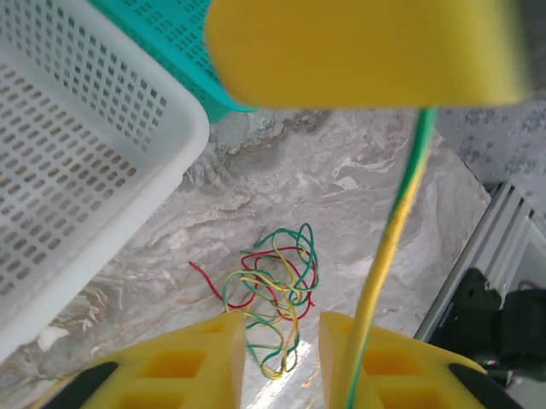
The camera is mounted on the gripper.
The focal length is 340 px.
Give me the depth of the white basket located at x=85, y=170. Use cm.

Approximately 32.0 centimeters

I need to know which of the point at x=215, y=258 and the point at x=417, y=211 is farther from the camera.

The point at x=417, y=211

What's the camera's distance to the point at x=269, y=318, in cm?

Approximately 35.8 centimeters

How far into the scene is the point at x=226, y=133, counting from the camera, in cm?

Approximately 40.1 centimeters

